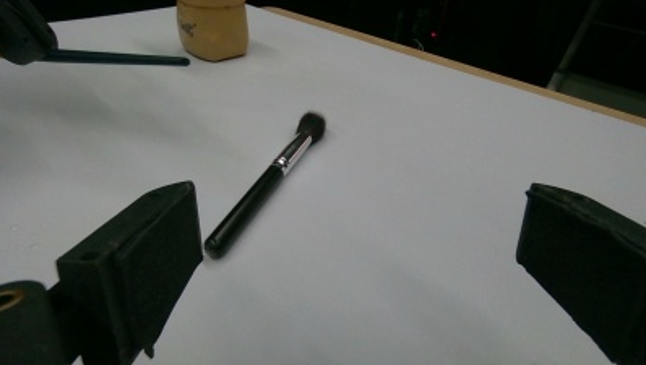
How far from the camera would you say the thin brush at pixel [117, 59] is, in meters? Close to 0.221 m.
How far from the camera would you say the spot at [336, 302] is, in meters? Close to 0.165 m.
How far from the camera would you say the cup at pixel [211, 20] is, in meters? Close to 0.375 m.
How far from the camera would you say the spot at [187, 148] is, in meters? Close to 0.259 m.
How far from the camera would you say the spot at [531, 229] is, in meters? Close to 0.086 m.
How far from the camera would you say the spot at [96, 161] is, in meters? Close to 0.240 m.
